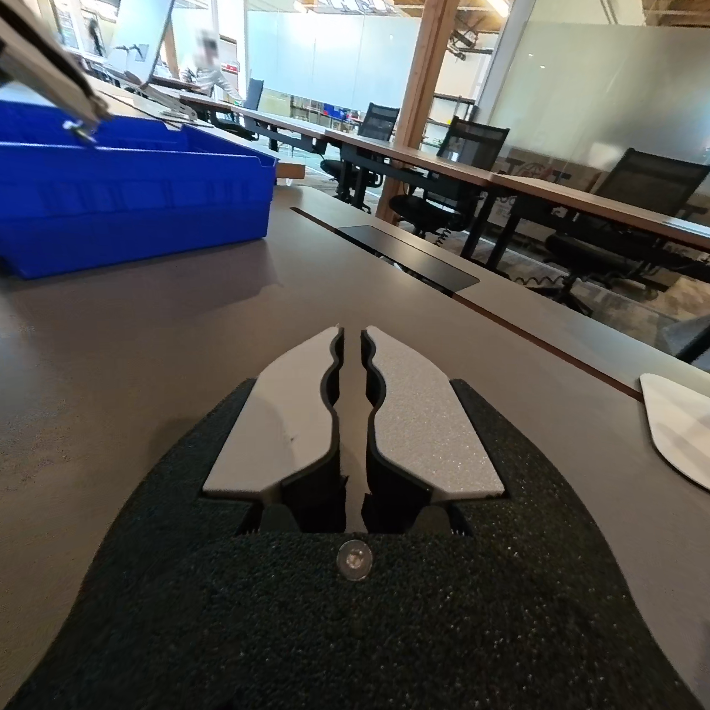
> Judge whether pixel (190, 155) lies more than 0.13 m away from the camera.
yes
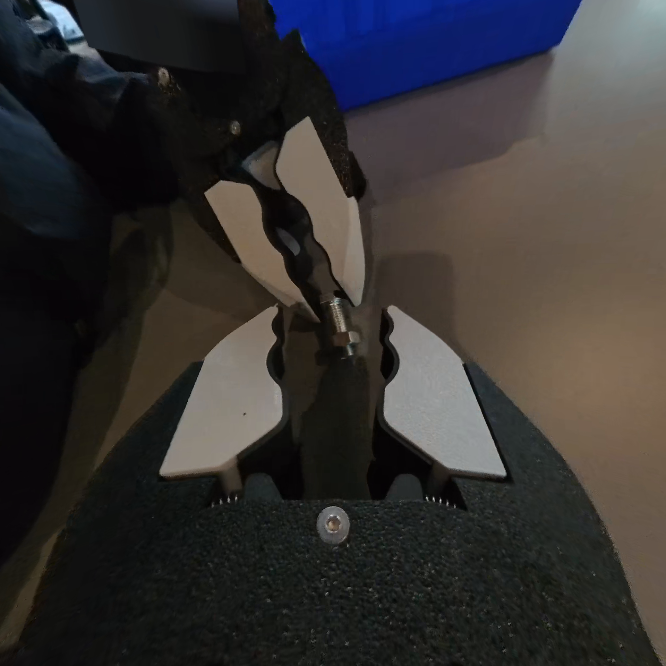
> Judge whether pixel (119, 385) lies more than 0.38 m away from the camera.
no
